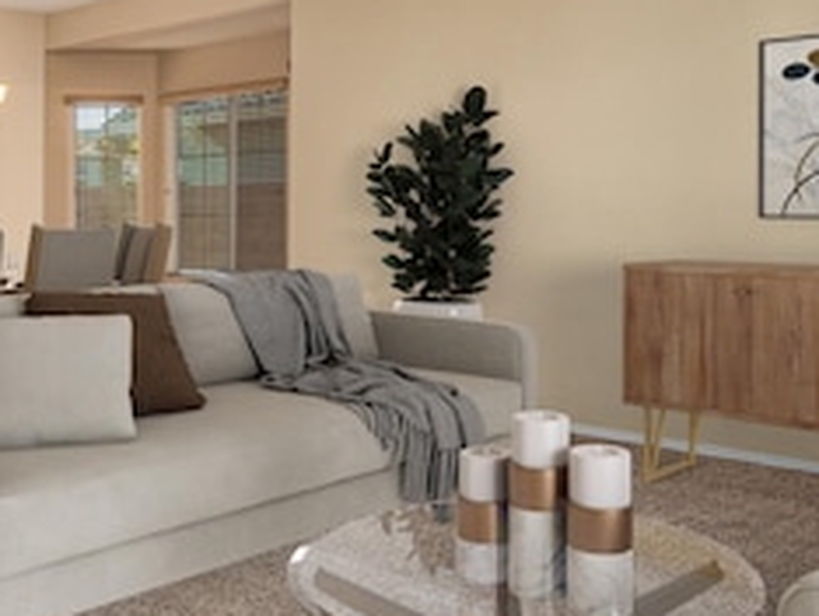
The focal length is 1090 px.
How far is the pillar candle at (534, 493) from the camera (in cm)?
201.6
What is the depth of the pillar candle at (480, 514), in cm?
209.4
